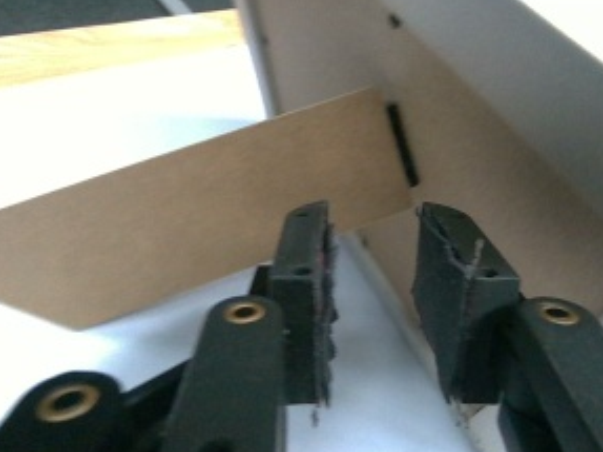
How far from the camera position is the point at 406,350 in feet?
0.783

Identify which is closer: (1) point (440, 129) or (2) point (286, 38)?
(1) point (440, 129)

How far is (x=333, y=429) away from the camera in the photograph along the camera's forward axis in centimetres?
20.5

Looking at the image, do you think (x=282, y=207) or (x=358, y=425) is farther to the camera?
(x=358, y=425)

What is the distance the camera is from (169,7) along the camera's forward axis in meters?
1.659

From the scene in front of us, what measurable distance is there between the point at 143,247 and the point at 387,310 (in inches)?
5.37

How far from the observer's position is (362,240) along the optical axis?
0.847ft

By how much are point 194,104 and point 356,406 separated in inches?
9.21

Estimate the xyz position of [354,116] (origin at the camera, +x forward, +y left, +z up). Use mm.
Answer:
(146, -17, 35)

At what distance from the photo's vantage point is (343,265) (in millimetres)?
266

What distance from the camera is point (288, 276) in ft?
0.260

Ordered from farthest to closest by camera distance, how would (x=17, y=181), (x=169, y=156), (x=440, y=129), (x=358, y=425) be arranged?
(x=17, y=181), (x=358, y=425), (x=169, y=156), (x=440, y=129)

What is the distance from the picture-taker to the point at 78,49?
0.378 m

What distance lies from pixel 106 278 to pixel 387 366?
139mm

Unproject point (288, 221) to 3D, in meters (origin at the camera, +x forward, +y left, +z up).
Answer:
(0.101, 0.003, 0.001)

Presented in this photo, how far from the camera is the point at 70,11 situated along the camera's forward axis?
1.541 meters

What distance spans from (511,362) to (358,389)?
6.29 inches

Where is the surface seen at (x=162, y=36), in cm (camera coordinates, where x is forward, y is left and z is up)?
(41.5, 12.3, 16.9)

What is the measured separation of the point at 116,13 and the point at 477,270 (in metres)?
1.808

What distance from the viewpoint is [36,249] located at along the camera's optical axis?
0.591 feet

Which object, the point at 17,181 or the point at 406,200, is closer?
the point at 406,200

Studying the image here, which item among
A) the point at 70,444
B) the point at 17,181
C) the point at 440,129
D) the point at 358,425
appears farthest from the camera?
the point at 17,181
